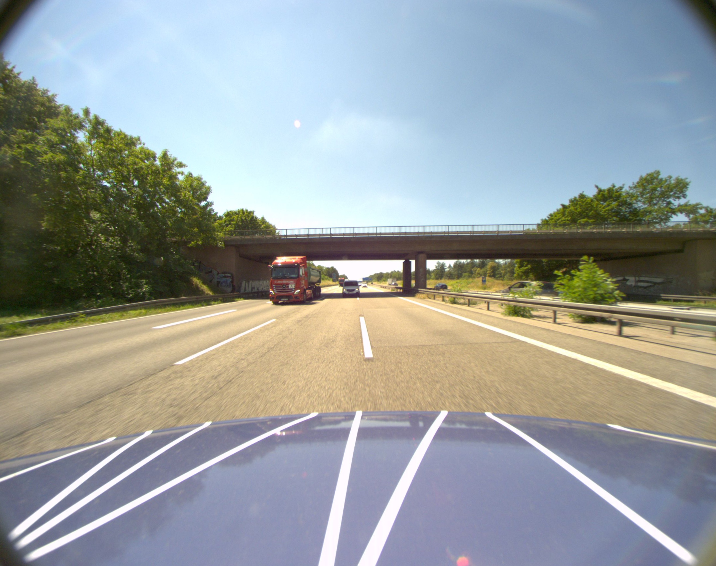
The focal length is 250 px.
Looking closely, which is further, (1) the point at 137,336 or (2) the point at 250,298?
(2) the point at 250,298

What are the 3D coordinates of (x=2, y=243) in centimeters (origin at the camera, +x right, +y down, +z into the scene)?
(-2062, -246, 1451)

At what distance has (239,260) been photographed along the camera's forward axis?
96.5 feet

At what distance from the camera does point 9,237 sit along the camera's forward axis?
45.8 feet

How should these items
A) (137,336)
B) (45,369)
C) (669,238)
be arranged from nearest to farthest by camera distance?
(45,369) → (137,336) → (669,238)

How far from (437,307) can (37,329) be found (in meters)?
17.8

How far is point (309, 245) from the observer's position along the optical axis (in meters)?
28.3

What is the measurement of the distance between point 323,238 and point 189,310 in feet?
45.9

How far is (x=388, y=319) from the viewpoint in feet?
37.0

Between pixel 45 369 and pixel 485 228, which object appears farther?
pixel 485 228

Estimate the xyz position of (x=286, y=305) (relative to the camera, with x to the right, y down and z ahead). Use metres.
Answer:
(-5.45, 1.49, 18.90)

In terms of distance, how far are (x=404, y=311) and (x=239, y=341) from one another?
8945mm

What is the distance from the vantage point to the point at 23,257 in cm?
1408

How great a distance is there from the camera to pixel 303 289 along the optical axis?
1936cm

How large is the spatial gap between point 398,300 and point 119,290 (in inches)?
828

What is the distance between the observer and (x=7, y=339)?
8247mm

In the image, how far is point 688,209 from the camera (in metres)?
33.1

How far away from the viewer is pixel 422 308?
1515 centimetres

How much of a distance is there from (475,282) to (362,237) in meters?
47.8

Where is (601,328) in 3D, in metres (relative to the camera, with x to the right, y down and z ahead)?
(7.90, 1.38, 8.21)

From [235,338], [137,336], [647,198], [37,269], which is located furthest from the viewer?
[647,198]

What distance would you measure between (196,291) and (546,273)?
61830 mm

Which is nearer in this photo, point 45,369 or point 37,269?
point 45,369
